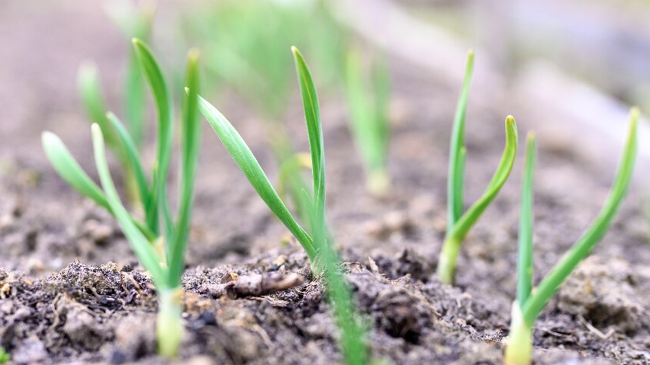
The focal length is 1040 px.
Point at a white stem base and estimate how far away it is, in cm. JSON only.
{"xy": [169, 322], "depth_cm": 33.6}
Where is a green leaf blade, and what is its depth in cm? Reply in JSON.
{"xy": [162, 129], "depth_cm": 42.7}
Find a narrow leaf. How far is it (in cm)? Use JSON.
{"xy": [188, 167], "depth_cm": 34.7}
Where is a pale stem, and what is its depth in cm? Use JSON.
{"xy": [519, 341], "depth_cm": 35.9}
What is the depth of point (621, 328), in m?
0.444
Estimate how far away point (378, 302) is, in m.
0.370
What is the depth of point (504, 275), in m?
0.504
